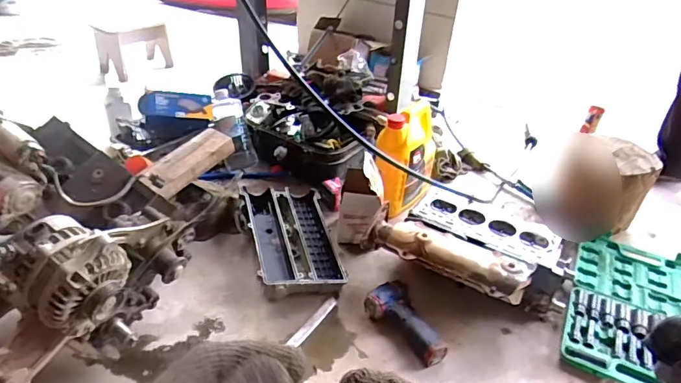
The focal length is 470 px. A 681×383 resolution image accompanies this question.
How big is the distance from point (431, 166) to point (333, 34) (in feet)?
2.245

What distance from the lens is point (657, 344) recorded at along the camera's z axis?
0.618 meters

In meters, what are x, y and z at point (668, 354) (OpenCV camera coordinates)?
(0.432, 0.215, 0.618)

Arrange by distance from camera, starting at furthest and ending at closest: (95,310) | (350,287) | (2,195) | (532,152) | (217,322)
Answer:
1. (532,152)
2. (350,287)
3. (217,322)
4. (2,195)
5. (95,310)

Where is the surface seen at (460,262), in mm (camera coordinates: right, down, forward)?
(258, 153, 1011)

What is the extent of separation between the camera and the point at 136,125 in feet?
4.485

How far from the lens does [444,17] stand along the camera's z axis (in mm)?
1676

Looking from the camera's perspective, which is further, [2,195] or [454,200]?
[454,200]

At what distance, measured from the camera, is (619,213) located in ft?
4.253

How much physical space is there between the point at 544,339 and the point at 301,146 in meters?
0.802

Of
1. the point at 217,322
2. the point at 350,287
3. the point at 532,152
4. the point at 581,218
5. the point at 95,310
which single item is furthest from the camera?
the point at 532,152

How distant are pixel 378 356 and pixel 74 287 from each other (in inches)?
24.02

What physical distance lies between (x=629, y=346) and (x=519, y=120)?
1.066 m

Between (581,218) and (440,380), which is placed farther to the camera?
(581,218)

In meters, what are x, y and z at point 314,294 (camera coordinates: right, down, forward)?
(-0.061, 0.238, 1.087)

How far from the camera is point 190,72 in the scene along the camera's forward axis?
2155 millimetres

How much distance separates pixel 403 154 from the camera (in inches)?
47.73

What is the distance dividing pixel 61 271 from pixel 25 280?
5.9 cm

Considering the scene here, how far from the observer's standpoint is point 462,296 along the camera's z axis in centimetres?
110.0

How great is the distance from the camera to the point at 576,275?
115.6 cm

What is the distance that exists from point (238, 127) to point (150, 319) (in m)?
0.643

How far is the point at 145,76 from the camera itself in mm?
2081

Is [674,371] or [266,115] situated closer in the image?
[674,371]
